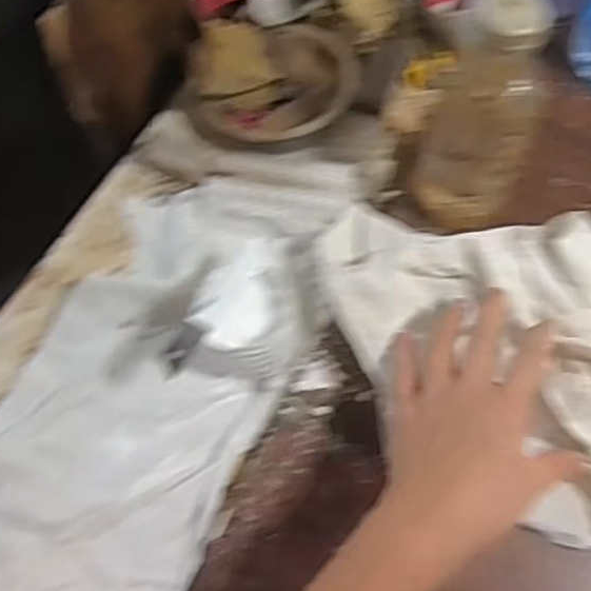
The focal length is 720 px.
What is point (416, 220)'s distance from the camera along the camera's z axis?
586 millimetres

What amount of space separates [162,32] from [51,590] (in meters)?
0.470

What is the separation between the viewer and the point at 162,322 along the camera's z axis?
1.949ft

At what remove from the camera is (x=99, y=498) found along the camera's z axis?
1.794ft

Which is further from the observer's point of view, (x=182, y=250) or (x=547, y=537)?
(x=182, y=250)

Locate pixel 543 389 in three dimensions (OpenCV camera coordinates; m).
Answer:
(0.167, 0.063, 0.475)

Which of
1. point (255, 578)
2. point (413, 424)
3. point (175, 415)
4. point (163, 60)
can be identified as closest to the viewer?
point (413, 424)

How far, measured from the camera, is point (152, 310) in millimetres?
589

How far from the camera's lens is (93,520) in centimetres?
54.2

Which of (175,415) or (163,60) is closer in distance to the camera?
(175,415)

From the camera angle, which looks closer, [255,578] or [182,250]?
[255,578]

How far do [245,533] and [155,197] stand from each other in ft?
0.936

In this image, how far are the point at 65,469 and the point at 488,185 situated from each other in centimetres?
36.4

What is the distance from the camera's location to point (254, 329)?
521 mm

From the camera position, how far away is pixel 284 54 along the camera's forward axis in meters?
0.639

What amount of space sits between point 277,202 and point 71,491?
10.15 inches

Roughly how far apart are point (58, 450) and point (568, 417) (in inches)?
14.17

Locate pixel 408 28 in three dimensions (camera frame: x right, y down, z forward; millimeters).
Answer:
(110, -261, 677)

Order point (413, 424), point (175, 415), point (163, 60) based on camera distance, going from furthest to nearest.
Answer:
point (163, 60) → point (175, 415) → point (413, 424)

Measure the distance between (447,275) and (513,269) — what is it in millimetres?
51

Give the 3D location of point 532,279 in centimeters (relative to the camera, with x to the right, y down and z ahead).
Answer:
(17.6, -1.1, 51.7)

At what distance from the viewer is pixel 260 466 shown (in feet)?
1.741

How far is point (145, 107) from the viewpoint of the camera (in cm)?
70.5
